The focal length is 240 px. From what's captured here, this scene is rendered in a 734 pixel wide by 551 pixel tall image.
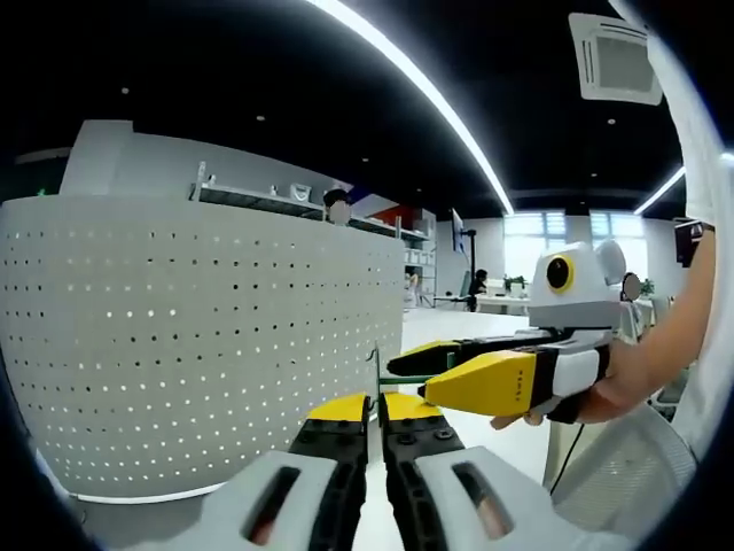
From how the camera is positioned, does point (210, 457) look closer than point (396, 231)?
Yes

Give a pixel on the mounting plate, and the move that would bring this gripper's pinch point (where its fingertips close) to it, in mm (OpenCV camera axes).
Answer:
(208, 344), offset (-175, 20, 92)

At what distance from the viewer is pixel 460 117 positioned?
75.17 inches

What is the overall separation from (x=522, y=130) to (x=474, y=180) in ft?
5.384

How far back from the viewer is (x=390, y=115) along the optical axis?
222.8 cm

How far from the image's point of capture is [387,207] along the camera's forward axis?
182.77 inches

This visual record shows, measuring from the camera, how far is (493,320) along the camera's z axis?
1495 mm

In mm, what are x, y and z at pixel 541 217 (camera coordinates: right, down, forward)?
(4143, -1511, 4647)

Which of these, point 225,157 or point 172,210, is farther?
point 225,157

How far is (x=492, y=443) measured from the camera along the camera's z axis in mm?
324

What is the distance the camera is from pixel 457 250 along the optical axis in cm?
204.7

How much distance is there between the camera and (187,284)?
19.9 centimetres

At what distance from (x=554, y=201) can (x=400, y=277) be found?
5.747 m

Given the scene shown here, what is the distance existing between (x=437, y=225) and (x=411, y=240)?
4.357 ft

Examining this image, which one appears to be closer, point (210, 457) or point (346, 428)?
point (346, 428)

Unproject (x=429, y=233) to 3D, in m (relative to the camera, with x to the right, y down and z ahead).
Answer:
(1.310, -1.030, 5.198)

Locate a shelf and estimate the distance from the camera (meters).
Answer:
(297, 206), 2.574 meters

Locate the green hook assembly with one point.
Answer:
(407, 380)

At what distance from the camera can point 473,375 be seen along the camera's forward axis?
9.3 cm

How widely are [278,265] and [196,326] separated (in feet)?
0.413
